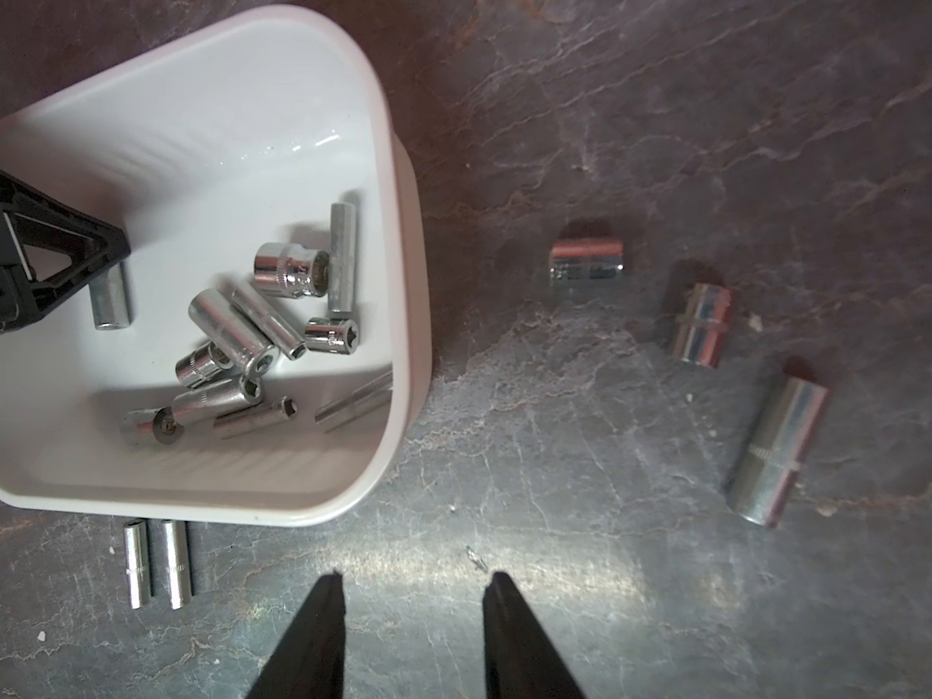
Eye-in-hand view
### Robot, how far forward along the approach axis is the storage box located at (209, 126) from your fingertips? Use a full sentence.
In the gripper's forward direction, the gap from the tips to the storage box located at (209, 126) measures 154 mm.

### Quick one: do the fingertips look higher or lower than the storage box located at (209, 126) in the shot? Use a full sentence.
The fingertips are lower in the shot.

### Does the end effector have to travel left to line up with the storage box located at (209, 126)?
Yes

